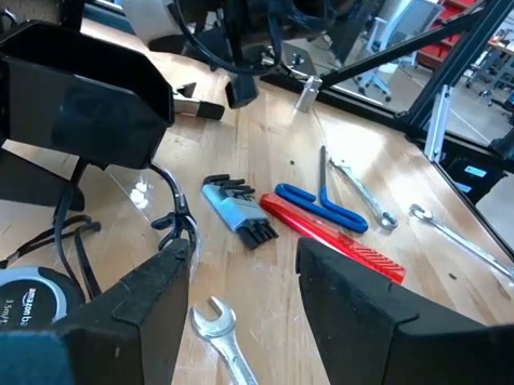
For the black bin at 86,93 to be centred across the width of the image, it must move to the right.
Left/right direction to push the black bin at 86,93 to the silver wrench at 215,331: right.
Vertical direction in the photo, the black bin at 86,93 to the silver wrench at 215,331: down.
